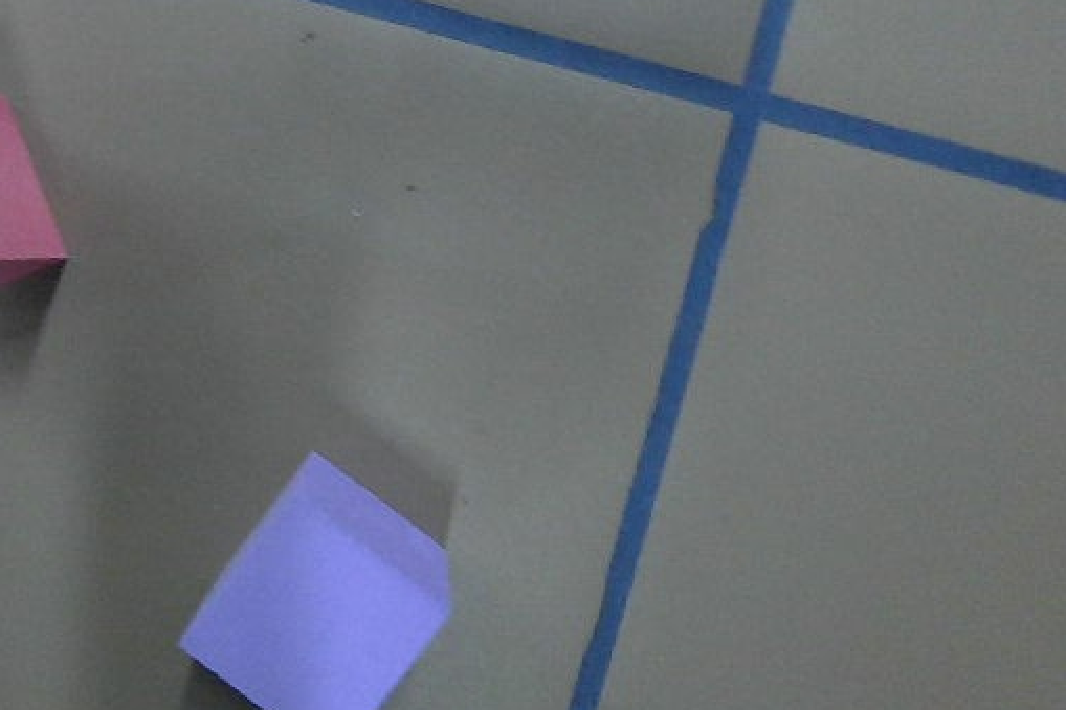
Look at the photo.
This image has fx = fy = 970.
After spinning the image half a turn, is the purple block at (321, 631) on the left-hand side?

no

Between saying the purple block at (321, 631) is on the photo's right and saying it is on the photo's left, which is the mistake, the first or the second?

the first

